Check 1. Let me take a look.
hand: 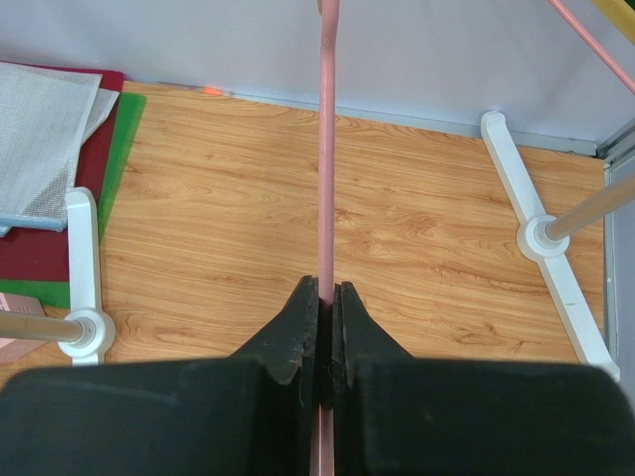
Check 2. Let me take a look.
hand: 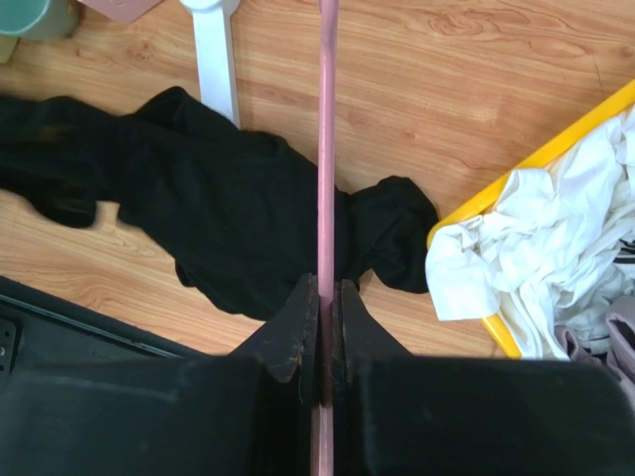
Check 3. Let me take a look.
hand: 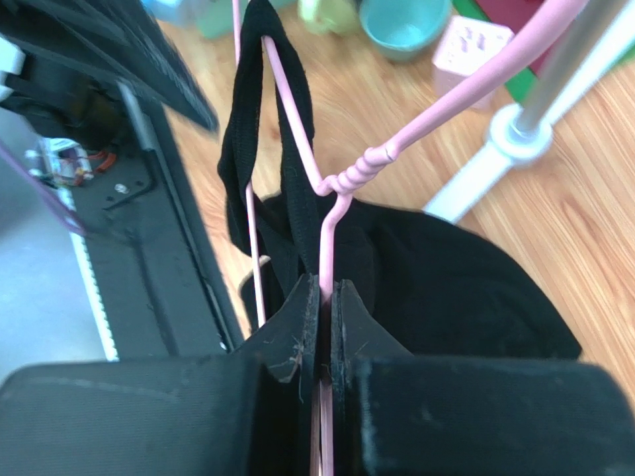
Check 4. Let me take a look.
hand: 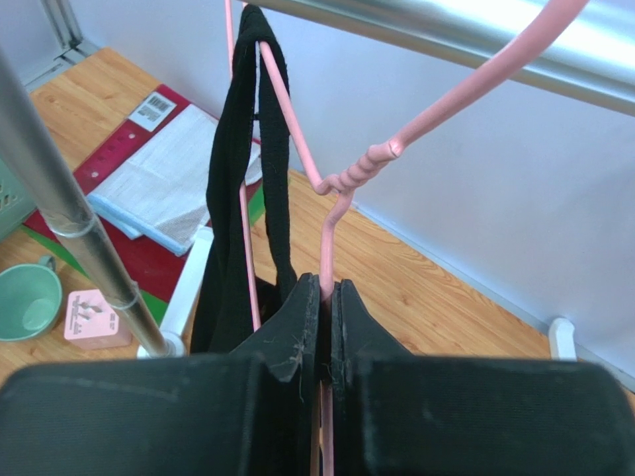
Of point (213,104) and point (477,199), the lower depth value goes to point (477,199).
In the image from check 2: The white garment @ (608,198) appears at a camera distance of 274 mm.
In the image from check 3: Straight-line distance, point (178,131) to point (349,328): 489 mm.
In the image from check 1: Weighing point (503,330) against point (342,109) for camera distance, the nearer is point (503,330).
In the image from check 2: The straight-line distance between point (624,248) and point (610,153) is 100 mm.
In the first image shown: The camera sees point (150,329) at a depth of 534 mm.
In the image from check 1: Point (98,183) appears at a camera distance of 586 mm.
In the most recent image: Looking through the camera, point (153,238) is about 623 mm away.
